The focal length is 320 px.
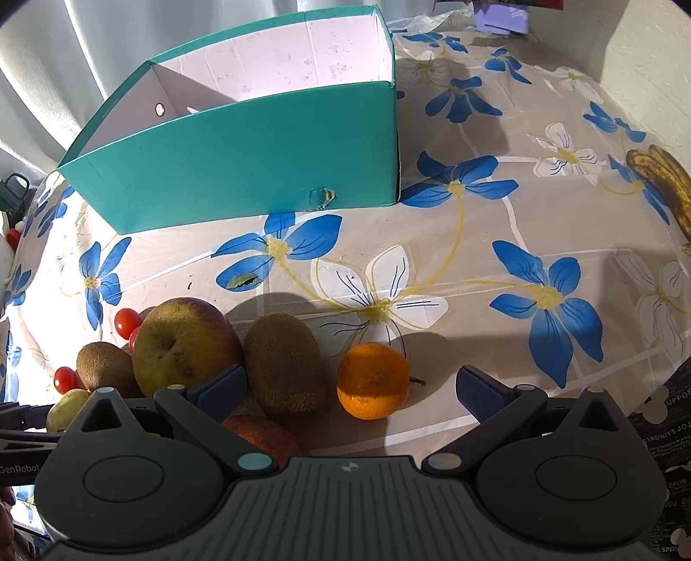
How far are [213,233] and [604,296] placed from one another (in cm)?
32.5

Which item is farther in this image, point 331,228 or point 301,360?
point 331,228

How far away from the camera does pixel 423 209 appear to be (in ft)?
0.789

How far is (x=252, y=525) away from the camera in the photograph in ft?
0.127

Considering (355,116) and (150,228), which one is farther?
(150,228)

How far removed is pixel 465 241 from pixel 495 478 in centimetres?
19.9

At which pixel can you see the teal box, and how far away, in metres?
(242, 173), 0.209 metres

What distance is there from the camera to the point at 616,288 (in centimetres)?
19.3

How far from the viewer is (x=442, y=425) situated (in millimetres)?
172

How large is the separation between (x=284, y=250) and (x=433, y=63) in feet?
1.136

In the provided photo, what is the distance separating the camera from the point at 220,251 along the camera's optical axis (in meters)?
0.248

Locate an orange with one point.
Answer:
(374, 381)

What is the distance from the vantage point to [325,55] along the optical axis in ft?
0.973

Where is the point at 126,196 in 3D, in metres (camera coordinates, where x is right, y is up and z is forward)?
(-0.195, 0.083, 0.224)

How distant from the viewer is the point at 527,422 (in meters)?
0.068

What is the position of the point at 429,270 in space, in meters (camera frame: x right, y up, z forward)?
(0.055, 0.014, 0.219)

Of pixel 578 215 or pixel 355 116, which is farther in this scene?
pixel 578 215

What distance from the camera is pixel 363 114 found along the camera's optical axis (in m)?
0.165

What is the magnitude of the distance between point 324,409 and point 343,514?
14.5cm
